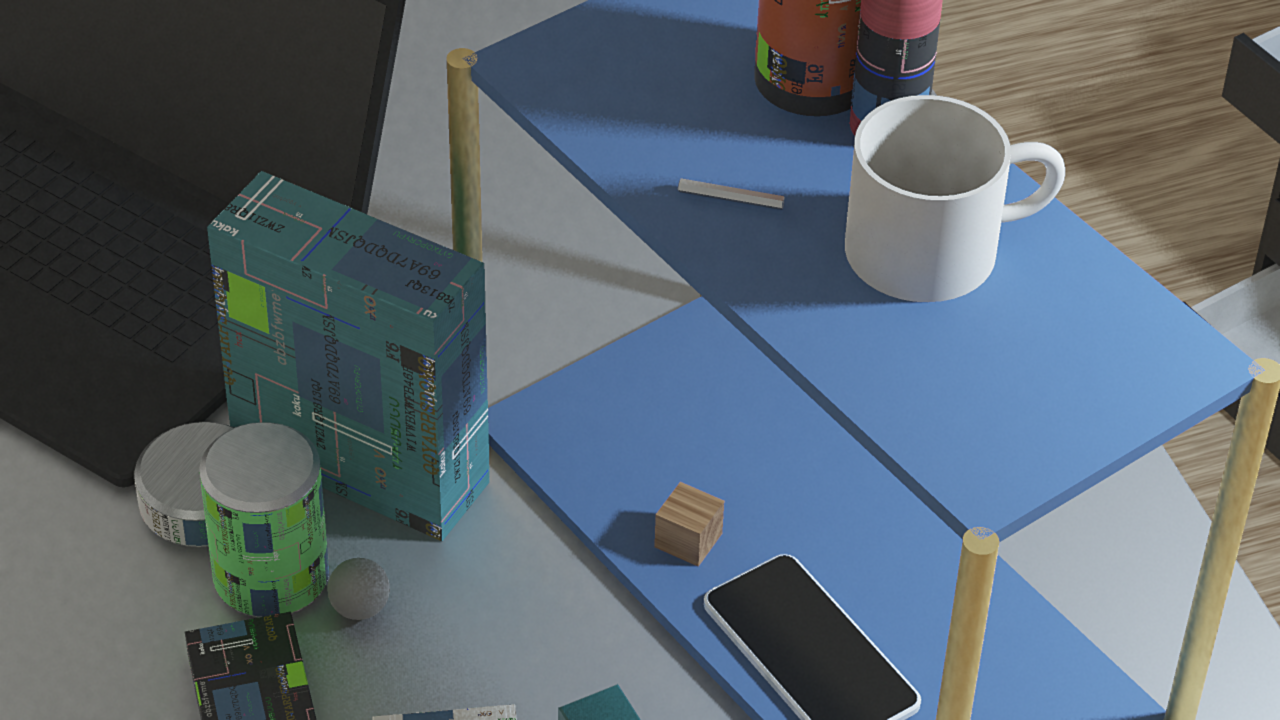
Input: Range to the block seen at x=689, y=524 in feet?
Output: 6.3
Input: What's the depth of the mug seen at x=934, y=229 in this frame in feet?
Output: 5.3
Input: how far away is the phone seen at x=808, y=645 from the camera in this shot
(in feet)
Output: 6.2
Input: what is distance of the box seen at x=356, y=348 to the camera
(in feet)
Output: 6.1
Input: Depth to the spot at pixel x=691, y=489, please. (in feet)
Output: 6.3
